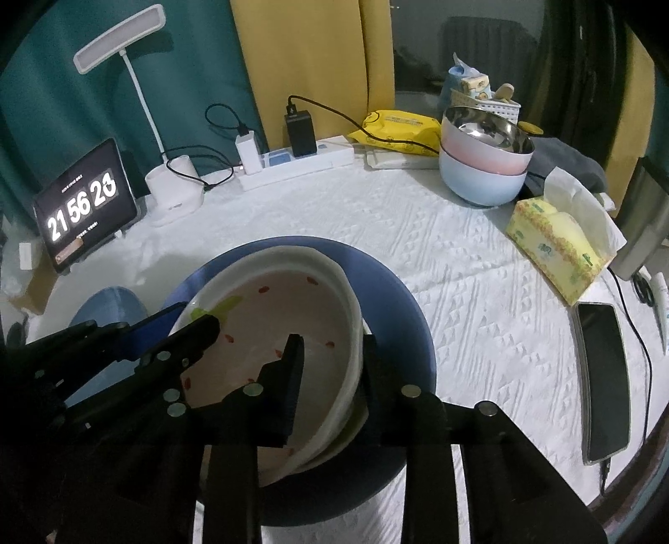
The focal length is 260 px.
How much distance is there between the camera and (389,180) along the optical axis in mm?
337

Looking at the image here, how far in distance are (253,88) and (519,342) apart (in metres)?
0.46

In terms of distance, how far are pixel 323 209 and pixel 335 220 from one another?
29 millimetres

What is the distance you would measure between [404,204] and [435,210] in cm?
3.9

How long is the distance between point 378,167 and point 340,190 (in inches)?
2.86

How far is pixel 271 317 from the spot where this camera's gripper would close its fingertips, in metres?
0.04

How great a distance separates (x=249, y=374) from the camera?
13.3 cm

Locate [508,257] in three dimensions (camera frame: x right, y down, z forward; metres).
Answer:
(0.188, -0.016, 0.227)

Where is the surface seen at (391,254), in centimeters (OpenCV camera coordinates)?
(6.1, -1.9, 25.3)

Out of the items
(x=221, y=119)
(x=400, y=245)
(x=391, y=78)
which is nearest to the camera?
(x=400, y=245)

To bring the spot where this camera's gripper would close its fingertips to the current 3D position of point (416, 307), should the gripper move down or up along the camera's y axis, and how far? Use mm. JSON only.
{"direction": "up", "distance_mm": 20}

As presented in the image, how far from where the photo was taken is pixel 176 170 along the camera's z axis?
0.34m

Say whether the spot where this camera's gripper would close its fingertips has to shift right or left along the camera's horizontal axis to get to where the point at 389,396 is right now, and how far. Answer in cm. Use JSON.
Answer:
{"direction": "right", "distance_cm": 1.7}

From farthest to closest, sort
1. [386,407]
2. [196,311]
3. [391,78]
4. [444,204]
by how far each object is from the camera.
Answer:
[391,78] > [444,204] > [196,311] > [386,407]

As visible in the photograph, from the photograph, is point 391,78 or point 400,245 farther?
point 391,78

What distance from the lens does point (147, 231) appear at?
1.130 ft

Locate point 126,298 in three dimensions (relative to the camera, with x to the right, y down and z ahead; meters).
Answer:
(-0.218, 0.027, 0.210)

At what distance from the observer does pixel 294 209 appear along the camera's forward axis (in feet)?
1.06

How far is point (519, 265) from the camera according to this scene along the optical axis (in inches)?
8.56

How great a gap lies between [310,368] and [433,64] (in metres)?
0.76

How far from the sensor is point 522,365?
0.16 metres

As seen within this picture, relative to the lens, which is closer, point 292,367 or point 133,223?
point 292,367

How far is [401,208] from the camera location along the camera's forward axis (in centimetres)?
29.6

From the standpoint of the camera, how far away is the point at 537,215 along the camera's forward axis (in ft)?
0.63

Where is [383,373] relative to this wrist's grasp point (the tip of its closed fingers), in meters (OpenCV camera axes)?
(0.017, -0.002, -0.046)

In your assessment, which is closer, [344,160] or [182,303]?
[182,303]

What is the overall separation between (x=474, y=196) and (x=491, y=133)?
95 mm
